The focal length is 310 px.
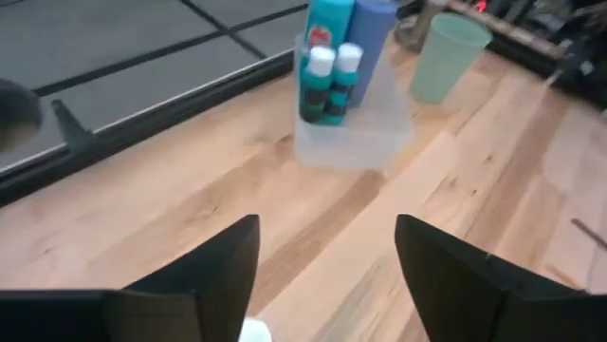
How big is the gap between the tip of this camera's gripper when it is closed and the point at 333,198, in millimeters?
232

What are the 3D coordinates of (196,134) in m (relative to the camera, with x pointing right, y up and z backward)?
(-0.128, 0.047, -0.362)

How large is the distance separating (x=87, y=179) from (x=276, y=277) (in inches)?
8.43

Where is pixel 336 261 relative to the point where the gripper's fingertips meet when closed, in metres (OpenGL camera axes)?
(0.019, -0.065, -0.185)

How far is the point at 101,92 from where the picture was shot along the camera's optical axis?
5.158 ft

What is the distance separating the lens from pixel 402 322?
10.60 inches

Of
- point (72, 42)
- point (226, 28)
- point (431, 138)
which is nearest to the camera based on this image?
point (431, 138)

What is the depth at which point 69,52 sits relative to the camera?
172.2 centimetres

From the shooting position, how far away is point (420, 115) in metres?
0.459

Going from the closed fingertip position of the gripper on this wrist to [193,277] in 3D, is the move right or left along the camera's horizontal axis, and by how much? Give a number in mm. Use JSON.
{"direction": "left", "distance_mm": 33}

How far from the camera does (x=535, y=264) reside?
32.8cm

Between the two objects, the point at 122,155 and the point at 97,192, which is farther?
the point at 122,155

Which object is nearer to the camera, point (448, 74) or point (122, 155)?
point (122, 155)

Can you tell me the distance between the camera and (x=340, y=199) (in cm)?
34.1

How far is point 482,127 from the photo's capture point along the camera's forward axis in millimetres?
465

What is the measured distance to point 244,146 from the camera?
0.362m

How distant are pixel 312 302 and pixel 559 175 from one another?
398 millimetres

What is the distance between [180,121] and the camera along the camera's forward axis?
14.50 inches

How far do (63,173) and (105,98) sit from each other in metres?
1.529

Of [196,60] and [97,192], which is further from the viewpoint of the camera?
[196,60]

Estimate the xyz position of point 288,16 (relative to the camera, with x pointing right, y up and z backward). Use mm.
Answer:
(-130, 1233, -2398)

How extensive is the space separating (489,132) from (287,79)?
31.4 centimetres

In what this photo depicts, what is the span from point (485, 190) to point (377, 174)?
0.142m

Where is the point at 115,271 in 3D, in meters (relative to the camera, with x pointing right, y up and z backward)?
(-0.161, -0.082, -0.258)

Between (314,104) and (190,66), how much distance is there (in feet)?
5.593

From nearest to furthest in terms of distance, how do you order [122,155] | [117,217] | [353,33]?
[117,217] < [122,155] < [353,33]

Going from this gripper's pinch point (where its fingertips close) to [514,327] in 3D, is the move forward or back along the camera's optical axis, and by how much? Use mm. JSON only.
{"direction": "back", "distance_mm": 54}
